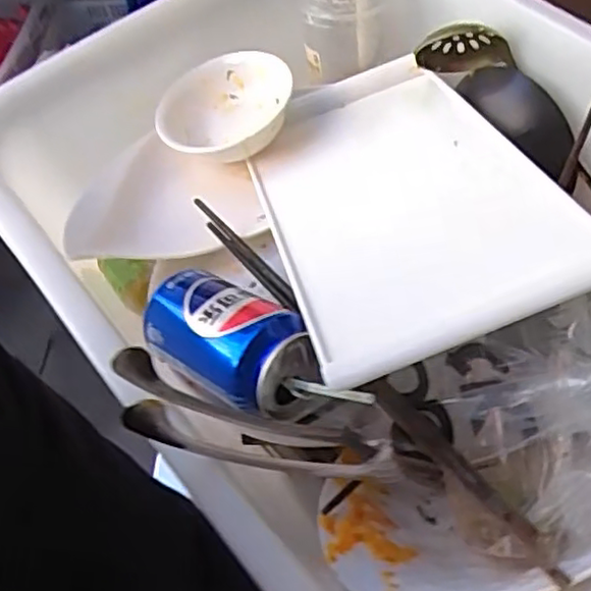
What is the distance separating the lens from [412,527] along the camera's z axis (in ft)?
1.509

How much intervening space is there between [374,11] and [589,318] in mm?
332

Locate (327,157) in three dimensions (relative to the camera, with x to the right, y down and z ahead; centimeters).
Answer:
(2.6, -10.9, 54.2)

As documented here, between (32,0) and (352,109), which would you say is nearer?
(352,109)

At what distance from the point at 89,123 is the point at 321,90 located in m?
0.195

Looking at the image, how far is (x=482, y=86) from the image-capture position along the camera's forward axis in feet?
1.794

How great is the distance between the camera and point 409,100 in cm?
54.2

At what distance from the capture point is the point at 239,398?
1.289 feet

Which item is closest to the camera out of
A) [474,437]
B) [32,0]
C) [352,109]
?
[474,437]

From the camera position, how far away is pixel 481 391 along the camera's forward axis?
1.230ft

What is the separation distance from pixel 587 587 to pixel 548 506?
4.4cm

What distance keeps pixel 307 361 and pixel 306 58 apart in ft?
1.045

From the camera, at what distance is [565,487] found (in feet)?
1.208

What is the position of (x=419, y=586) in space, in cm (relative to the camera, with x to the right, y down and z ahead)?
(7.2, 16.9, 39.6)

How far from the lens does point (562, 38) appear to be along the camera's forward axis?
0.483 meters

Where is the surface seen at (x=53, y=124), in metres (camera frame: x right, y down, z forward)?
(-0.182, -0.129, 0.529)

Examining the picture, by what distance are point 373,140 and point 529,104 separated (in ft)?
0.406

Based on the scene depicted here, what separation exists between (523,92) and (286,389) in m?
0.310

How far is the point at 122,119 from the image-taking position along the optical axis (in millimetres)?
549

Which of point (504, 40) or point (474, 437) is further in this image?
point (504, 40)

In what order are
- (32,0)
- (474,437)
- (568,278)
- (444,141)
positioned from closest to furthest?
(568,278)
(474,437)
(444,141)
(32,0)

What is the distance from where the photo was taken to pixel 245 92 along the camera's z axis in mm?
582

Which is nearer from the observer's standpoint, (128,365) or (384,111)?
(128,365)
